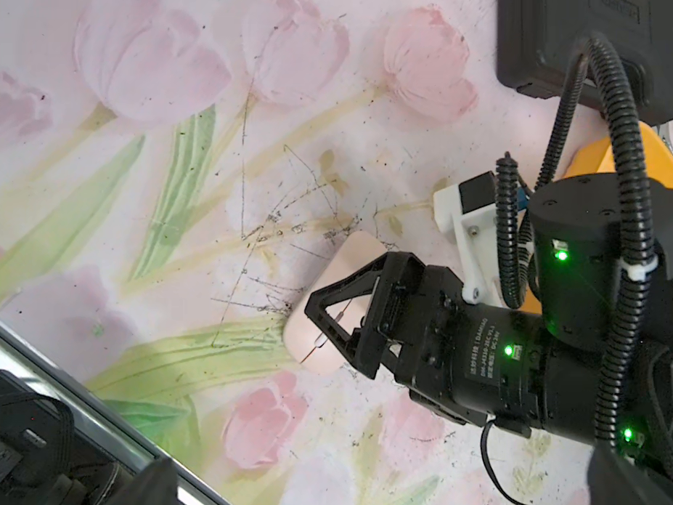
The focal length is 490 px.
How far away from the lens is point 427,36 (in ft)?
1.485

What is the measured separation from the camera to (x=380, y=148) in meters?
0.424

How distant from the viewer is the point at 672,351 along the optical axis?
0.178m

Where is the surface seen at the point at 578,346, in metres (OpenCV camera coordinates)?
(0.107, 0.039, 0.209)

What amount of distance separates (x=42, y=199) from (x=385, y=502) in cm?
32.4

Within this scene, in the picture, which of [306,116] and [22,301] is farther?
[306,116]

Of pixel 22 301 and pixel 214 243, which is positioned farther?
pixel 214 243

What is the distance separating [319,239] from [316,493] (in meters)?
0.179

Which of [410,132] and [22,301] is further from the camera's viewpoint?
[410,132]

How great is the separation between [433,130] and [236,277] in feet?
0.719

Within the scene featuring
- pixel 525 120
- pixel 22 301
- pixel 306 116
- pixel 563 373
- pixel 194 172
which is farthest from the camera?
pixel 525 120

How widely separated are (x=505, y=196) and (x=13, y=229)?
29.6 cm

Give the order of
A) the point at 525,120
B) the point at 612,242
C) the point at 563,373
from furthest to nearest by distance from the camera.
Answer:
the point at 525,120 → the point at 563,373 → the point at 612,242

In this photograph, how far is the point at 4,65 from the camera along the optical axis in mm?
324

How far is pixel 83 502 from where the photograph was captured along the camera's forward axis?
31.1 centimetres

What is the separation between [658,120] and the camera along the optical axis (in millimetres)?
506

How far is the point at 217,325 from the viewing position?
0.365m

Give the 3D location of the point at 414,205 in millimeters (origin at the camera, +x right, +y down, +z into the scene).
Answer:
(72, -40, 434)

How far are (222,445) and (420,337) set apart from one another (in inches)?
6.94

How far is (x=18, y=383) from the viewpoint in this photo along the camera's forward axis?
1.046ft

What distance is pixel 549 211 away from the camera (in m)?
0.200

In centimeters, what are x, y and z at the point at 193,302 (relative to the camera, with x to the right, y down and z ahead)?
(-9.8, 3.1, 35.9)
